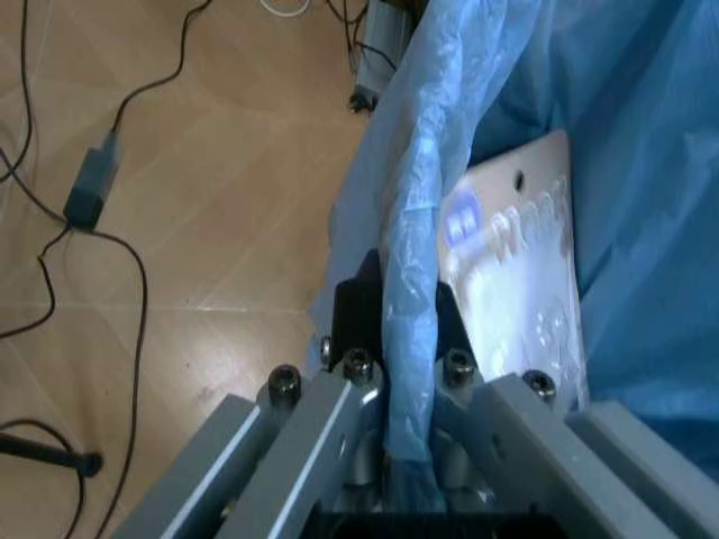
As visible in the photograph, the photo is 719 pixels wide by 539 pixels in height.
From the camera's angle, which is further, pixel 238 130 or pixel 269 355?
pixel 238 130

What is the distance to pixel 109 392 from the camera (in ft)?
2.282

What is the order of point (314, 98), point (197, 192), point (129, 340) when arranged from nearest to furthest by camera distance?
point (129, 340)
point (197, 192)
point (314, 98)

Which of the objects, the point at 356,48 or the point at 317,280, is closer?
the point at 317,280

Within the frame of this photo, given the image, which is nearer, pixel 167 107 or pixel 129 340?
pixel 129 340

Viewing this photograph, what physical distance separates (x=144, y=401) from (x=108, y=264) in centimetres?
23.1

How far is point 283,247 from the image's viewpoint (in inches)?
33.58

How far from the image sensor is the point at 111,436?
678 mm

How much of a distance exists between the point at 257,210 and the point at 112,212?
11.99 inches

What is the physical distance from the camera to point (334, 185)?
92.7 cm

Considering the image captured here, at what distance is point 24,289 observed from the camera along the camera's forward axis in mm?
705

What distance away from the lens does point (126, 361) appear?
716mm

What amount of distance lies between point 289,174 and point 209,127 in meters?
0.210

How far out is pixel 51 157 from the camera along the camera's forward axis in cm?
78.1

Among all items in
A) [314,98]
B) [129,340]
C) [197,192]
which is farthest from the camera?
[314,98]

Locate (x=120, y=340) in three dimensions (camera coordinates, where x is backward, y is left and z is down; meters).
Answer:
(-0.723, 0.475, 0.108)

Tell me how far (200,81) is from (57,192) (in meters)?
0.366

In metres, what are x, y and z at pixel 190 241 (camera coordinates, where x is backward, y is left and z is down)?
(-0.805, 0.372, -0.045)

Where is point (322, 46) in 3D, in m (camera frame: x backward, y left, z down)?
(-1.032, 0.099, -0.474)

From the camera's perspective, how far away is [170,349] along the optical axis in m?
0.740

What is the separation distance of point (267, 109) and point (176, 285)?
15.90 inches

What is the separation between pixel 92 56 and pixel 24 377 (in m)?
0.566

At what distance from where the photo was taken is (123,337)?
0.725 meters
